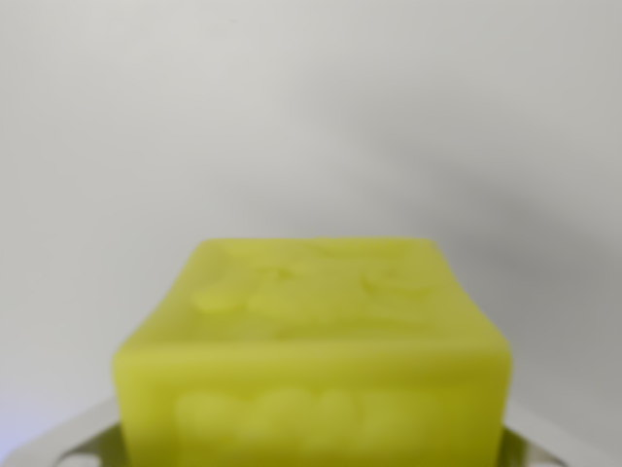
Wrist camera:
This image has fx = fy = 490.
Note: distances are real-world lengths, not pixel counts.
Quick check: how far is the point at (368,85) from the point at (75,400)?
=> approximately 0.342 meters
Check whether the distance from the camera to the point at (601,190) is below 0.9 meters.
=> yes
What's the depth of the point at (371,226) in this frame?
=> approximately 0.370 meters
